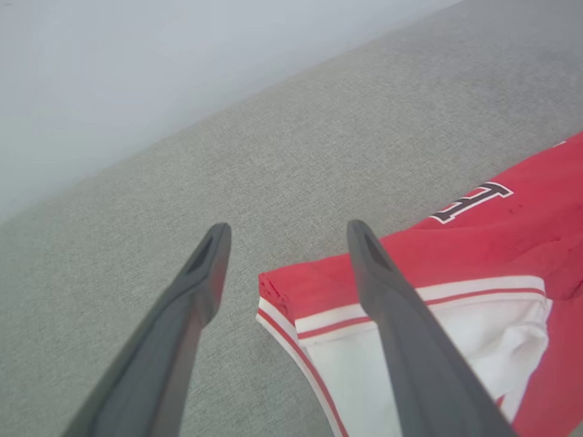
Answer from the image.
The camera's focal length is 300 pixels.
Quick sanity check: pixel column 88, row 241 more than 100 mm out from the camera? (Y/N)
Y.
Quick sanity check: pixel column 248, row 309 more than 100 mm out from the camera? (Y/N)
Y.
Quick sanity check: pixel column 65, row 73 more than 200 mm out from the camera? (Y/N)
Y.
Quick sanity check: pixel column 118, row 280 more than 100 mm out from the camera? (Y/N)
Y.
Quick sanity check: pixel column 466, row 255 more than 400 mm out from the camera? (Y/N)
N.
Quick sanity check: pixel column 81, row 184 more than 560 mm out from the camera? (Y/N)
N.
